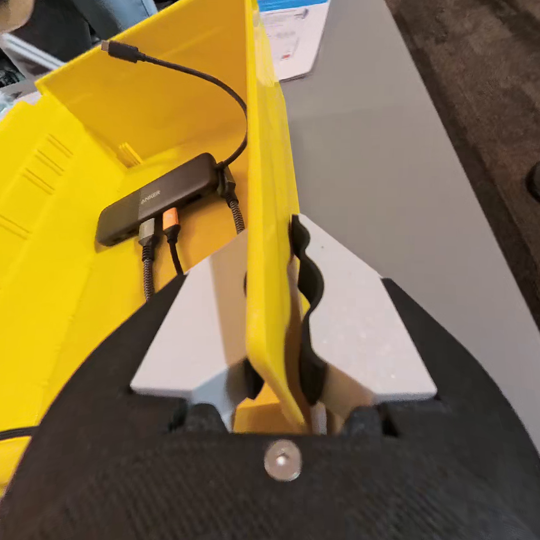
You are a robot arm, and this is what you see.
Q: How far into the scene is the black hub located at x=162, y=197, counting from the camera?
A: about 251 mm
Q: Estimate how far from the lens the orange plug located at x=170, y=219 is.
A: about 236 mm
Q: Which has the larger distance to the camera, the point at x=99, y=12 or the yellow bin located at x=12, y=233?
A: the point at x=99, y=12
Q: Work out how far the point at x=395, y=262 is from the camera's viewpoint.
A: about 188 mm
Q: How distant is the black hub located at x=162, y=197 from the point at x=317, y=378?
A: about 217 mm
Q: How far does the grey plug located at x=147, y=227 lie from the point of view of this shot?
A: about 245 mm
